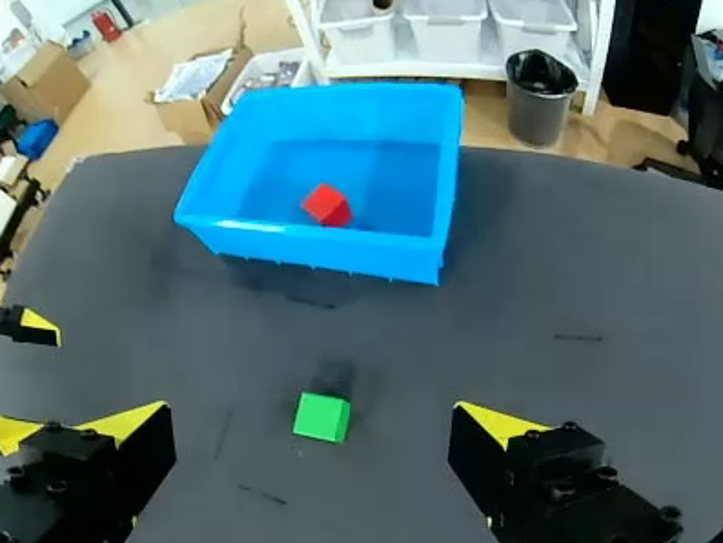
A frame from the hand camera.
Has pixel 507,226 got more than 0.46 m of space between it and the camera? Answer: No.
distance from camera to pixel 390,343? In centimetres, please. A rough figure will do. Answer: Pixel 390,343 sits about 29 cm away.
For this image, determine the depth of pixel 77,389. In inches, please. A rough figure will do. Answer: 13 in or so.
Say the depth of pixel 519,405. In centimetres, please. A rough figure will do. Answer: Looks like 25 cm.
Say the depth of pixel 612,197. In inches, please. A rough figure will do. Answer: About 12 in.
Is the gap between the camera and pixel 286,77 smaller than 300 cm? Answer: Yes.
